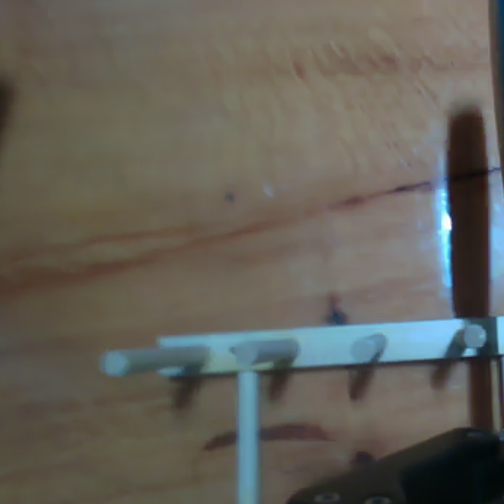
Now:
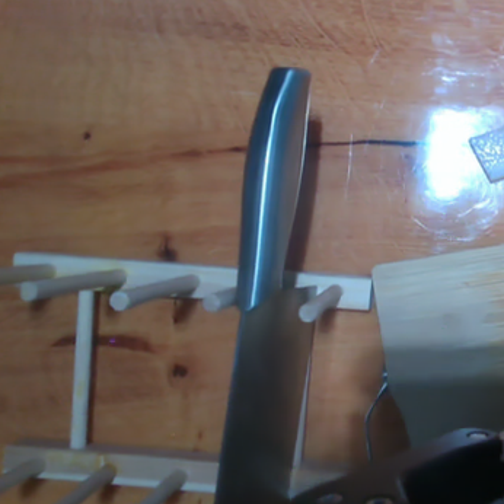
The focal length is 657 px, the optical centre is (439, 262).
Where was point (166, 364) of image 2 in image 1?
[346, 454]
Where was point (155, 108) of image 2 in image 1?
[304, 156]
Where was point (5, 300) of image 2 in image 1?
[141, 401]
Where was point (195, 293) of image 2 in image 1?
[383, 356]
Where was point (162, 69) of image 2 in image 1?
[307, 113]
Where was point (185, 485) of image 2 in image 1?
out of view
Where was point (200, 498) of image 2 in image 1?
out of view
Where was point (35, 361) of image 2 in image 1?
[190, 472]
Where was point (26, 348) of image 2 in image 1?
[178, 457]
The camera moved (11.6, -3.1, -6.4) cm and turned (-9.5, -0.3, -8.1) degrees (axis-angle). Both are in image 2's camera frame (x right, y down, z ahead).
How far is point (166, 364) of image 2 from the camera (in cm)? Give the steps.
Same point in image 1: (346, 454)
Lens distortion: small
Corrected for the turn = (346, 454) rotated by (9.5, 0.3, 8.1) degrees = (335, 326)
Disparity in x = 335 - 166 = 169 px
Pixels from centre = 335 - 439 = -104 px
Depth = (focal length * move right - pixels from centre * move ahead) / disparity = (657 * 11.6 - (-104) * (-6.4)) / 169 = (7621.2 - 665.6) / 169 = 6955.6 / 169 = 41.2 cm
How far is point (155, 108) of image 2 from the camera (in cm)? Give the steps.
Same point in image 1: (304, 156)
Lens distortion: small
Corrected for the turn = (304, 156) rotated by (9.5, 0.3, 8.1) degrees = (327, 22)
Disparity in x = 327 - 155 = 172 px
Pixels from centre = 327 - 439 = -112 px
Depth = (focal length * move right - pixels from centre * move ahead) / disparity = (657 * 11.6 - (-112) * (-6.4)) / 172 = (7621.2 - 716.8) / 172 = 6904.4 / 172 = 40.1 cm
